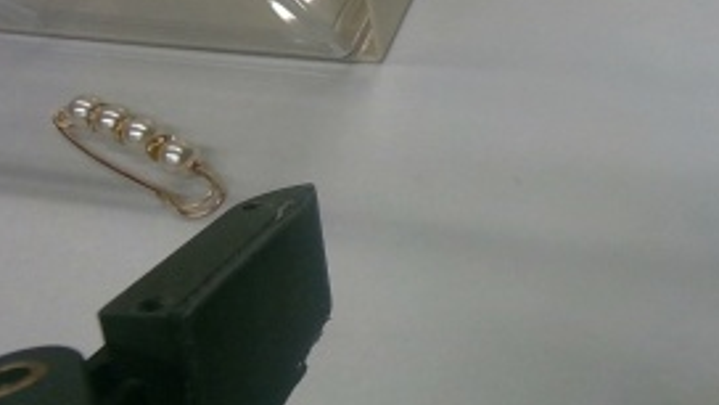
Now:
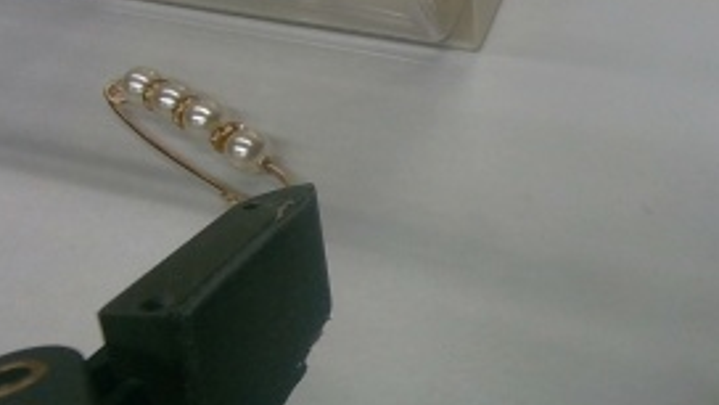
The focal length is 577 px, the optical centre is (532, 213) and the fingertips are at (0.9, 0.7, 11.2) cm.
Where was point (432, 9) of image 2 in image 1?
[338, 30]
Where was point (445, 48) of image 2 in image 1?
[352, 63]
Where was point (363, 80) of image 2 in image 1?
[281, 94]
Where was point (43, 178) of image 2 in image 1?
out of view
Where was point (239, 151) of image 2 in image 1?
[171, 158]
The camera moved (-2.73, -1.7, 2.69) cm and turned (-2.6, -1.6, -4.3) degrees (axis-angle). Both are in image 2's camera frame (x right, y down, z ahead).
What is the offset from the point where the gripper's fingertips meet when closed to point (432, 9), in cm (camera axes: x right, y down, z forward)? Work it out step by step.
Same point in image 1: (338, 30)
Lens distortion: small
Corrected for the turn = (338, 30) rotated by (2.6, 1.6, 4.3) degrees = (368, -11)
Shift in x = 368 - 432 = -64 px
Pixels from centre = 368 - 532 = -164 px
Depth = (focal length × move right - pixels from centre × move ahead) / shift = (577 × (-2.73) - (-164) × 2.69) / (-64) = (-1575.21 - (-441.16)) / (-64) = -1134.05 / (-64) = 17.7 cm
Right of the camera = (x - centre x) × depth / focal length = (432 - 532) × 17.7 / 577 = -3.1 cm
Down from the camera = (y - centre y) × depth / focal length = (9 - 213) × 17.7 / 577 = -6.3 cm
From the fingertips = (right, down, depth) - fingertips = (-3.1, -6.3, 17.7) - (0.9, 0.7, 11.2) = (-4.0, -7.0, 6.5) cm
Is that point where the fingertips would close? no
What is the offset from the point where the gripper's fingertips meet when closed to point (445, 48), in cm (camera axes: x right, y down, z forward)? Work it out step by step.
Same point in image 1: (352, 63)
Lens distortion: small
Corrected for the turn = (352, 63) rotated by (2.6, 1.6, 4.3) degrees = (380, 23)
Shift in x = 380 - 445 = -65 px
Pixels from centre = 380 - 532 = -152 px
Depth = (focal length × move right - pixels from centre × move ahead) / shift = (577 × (-2.73) - (-152) × 2.69) / (-65) = (-1575.21 - (-408.88)) / (-65) = -1166.33 / (-65) = 17.9 cm
Right of the camera = (x - centre x) × depth / focal length = (445 - 532) × 17.9 / 577 = -2.7 cm
Down from the camera = (y - centre y) × depth / focal length = (48 - 213) × 17.9 / 577 = -5.1 cm
From the fingertips = (right, down, depth) - fingertips = (-2.7, -5.1, 17.9) - (0.9, 0.7, 11.2) = (-3.6, -5.8, 6.7) cm
Is that point where the fingertips would close? no
